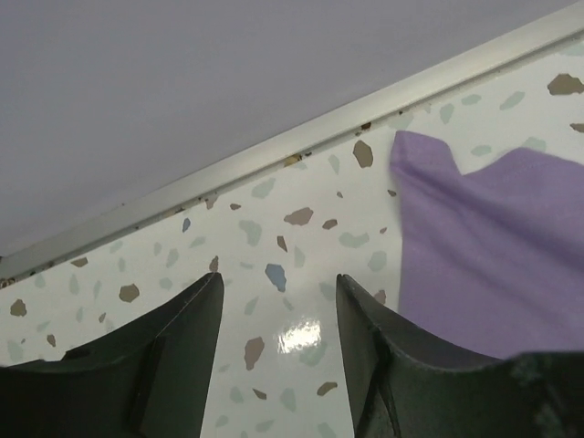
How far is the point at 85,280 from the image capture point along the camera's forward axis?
293 mm

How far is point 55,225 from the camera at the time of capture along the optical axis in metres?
0.311

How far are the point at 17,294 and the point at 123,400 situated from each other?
0.333 meters

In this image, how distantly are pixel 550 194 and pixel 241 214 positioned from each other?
0.650 feet

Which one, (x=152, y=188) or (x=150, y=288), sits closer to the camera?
(x=150, y=288)

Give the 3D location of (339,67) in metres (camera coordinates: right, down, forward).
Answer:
(0.028, -0.102, 0.234)

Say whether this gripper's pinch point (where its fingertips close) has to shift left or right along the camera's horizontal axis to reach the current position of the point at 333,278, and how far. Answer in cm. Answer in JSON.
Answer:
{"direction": "right", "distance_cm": 3.2}

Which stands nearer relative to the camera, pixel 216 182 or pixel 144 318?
pixel 144 318

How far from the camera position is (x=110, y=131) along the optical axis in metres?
0.225

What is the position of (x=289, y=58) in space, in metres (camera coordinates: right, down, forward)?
(-0.005, -0.097, 0.212)

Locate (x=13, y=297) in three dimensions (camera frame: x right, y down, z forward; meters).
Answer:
(-0.253, 0.067, 0.312)

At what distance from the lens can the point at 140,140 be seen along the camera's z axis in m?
0.243

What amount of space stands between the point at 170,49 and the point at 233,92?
0.052 m

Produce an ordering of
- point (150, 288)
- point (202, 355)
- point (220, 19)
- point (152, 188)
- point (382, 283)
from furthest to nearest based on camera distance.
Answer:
1. point (152, 188)
2. point (150, 288)
3. point (382, 283)
4. point (220, 19)
5. point (202, 355)

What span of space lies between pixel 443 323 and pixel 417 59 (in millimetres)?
174

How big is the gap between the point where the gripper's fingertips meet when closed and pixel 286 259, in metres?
0.098

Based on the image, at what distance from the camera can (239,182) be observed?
10.82 inches

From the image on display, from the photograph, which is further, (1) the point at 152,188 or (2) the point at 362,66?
(1) the point at 152,188

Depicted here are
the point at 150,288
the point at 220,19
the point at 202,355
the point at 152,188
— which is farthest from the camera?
the point at 152,188

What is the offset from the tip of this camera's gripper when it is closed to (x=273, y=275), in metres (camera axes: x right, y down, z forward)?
(-0.009, 0.012, 0.098)

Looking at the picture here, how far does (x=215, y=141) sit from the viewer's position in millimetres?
270

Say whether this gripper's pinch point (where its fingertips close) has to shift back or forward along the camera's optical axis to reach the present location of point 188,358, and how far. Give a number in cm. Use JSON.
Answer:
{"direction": "back", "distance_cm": 5.1}

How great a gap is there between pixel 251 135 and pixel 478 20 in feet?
0.562

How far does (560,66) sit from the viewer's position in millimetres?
219

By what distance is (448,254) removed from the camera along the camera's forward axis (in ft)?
0.711

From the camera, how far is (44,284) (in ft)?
0.999

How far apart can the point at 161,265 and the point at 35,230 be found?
0.136 metres
